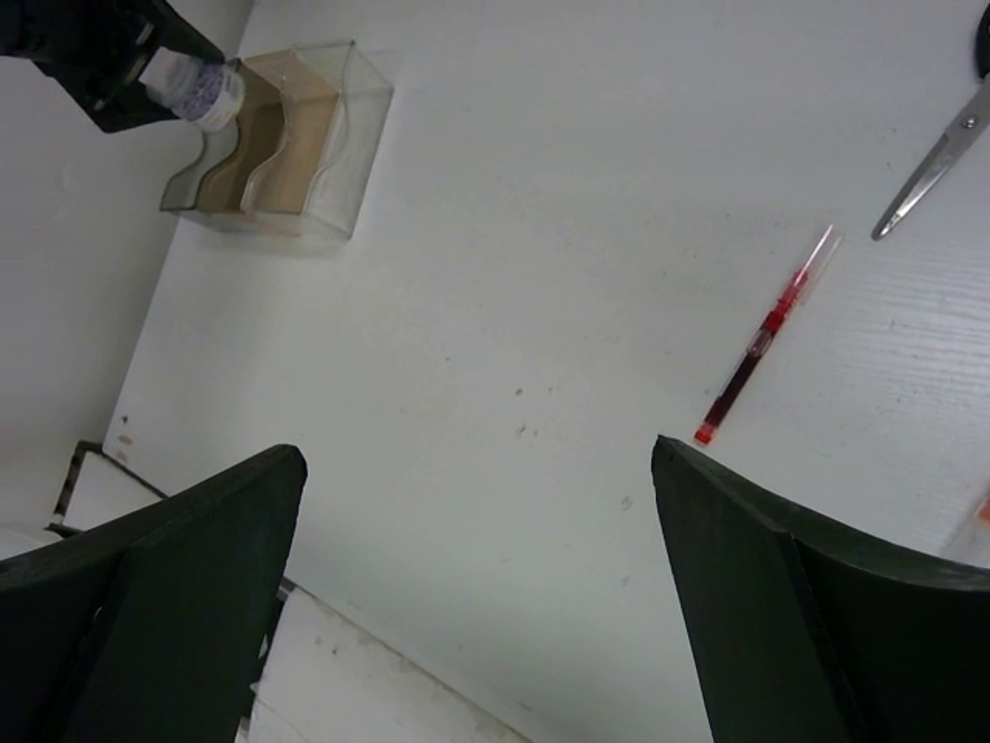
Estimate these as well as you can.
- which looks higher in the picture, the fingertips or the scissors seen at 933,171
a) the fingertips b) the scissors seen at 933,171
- b
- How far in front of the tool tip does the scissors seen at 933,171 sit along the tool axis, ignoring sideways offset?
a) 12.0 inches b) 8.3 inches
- b
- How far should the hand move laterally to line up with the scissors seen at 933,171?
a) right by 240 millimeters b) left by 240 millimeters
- a
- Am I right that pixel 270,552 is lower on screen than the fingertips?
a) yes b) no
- a
